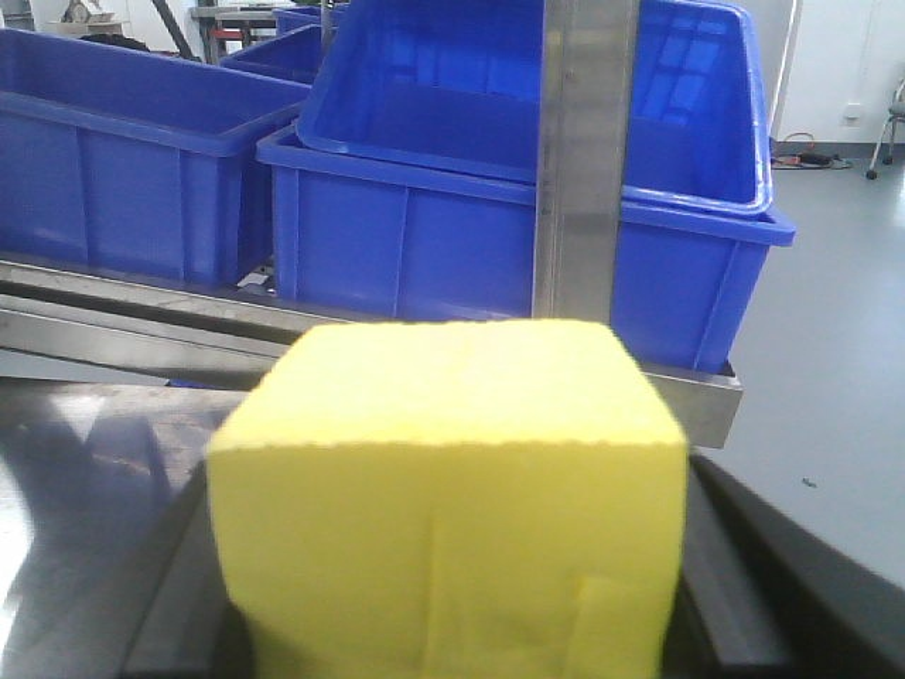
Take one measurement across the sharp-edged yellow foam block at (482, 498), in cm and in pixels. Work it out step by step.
True size ≈ 5.3 cm
Edges: (211, 498), (685, 498)
Apparent size = 685 - 211 = 474 px
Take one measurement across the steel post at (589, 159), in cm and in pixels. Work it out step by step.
True size ≈ 6.1 cm
Edges: (538, 156), (623, 162)
Apparent size = √((623 - 538)² + (162 - 156)²) = 85 px
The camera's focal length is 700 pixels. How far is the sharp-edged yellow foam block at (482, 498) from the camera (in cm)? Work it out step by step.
Depth = focal length · true size / apparent size = 700 · 5.3 / 474 = 7.8 cm
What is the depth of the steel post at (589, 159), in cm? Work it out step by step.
Depth = focal length · true size / apparent size = 700 · 6.1 / 85 = 50.2 cm
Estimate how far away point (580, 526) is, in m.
0.079
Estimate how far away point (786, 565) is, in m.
0.079
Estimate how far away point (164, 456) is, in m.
0.524
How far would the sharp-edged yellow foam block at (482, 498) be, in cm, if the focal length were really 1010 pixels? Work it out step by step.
Depth = focal length · true size / apparent size = 1010 · 5.3 / 474 = 11.3 cm
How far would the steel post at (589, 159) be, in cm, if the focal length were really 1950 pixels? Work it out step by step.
Depth = focal length · true size / apparent size = 1950 · 6.1 / 85 = 139.9 cm
